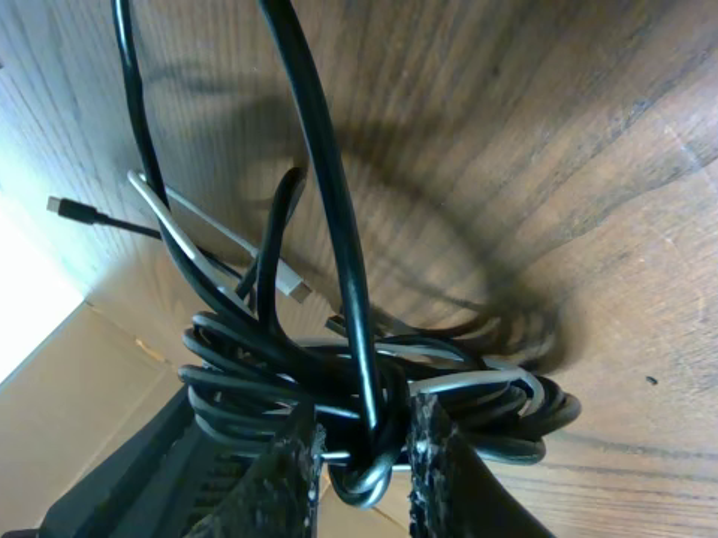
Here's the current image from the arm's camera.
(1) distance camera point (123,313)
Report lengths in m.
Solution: 0.751 m
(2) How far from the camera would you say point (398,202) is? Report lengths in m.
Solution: 0.136 m
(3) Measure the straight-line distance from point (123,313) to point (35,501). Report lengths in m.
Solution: 0.381 m
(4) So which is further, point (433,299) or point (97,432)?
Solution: point (97,432)
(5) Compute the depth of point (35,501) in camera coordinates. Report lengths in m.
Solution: 0.813 m
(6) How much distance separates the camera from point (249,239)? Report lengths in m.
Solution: 0.220 m
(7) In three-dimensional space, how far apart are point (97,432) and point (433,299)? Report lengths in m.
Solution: 0.907 m
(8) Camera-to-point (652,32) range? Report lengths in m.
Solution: 0.070 m
